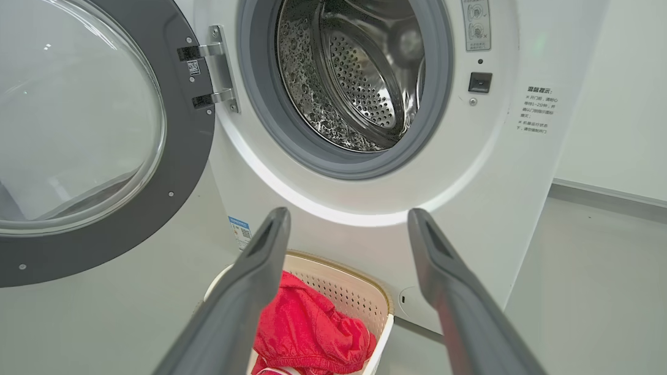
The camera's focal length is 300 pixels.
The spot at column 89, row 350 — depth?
56.6 cm
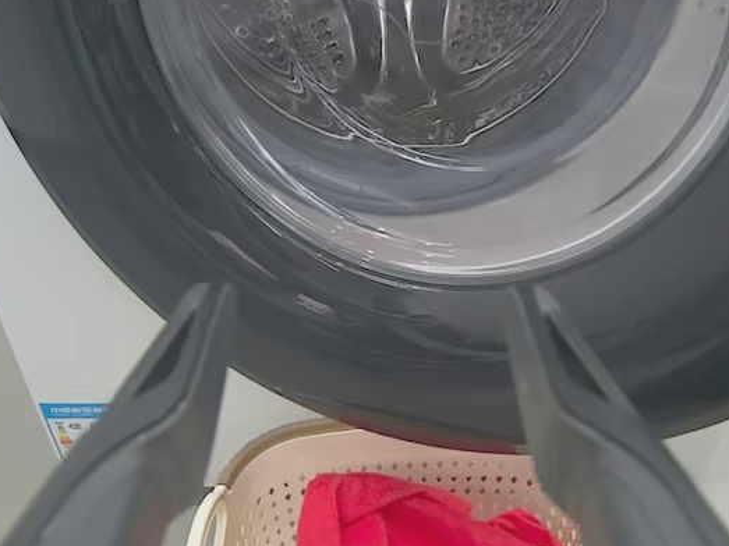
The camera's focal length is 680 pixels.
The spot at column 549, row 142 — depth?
43.8 cm
